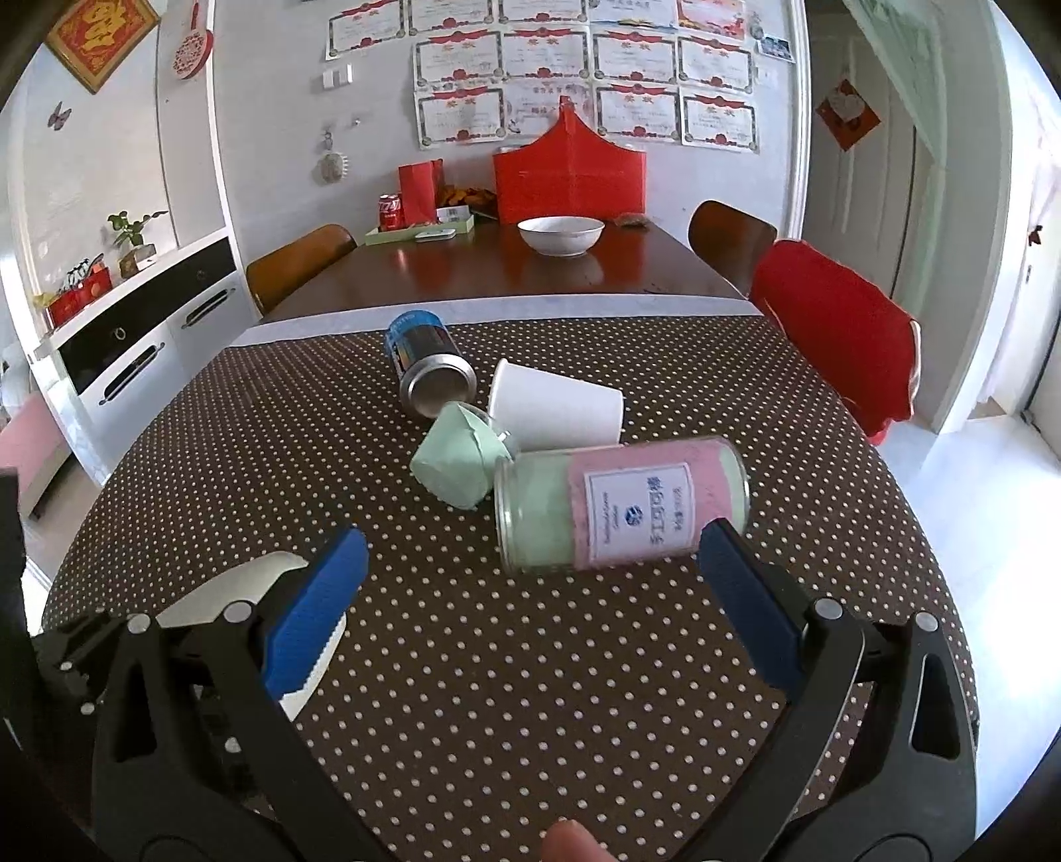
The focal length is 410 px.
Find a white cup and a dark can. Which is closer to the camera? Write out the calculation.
White cup: at (550, 411), depth ≈ 27.5 cm
Dark can: at (432, 369), depth ≈ 32.2 cm
Comparison: 27.5 < 32.2
Closer: white cup
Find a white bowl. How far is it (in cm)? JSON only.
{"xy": [554, 235], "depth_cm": 70.5}
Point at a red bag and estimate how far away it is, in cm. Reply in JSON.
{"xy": [422, 181], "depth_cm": 101.9}
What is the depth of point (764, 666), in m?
0.066
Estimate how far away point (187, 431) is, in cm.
36.9
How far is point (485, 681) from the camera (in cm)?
18.2
